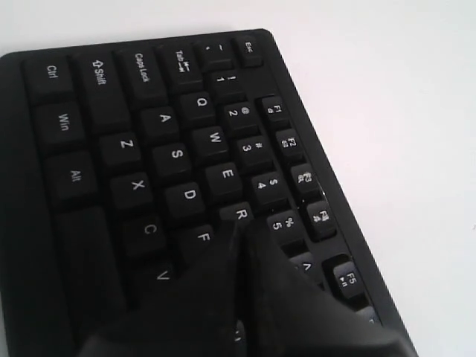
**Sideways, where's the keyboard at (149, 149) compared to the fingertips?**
1.5 in to the left.

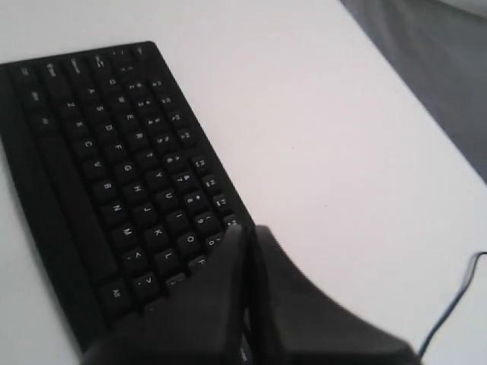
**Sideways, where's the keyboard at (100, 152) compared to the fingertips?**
4.3 in to the left.

